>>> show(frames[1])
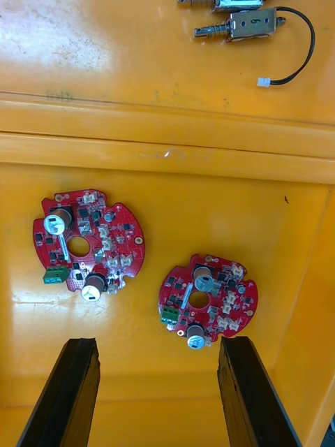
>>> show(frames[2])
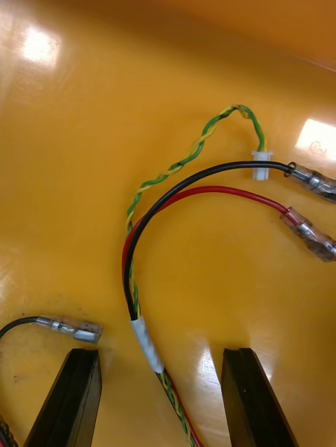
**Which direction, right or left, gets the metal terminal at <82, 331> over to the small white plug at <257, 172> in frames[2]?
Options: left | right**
right

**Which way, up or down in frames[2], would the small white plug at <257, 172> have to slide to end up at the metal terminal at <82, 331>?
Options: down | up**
down

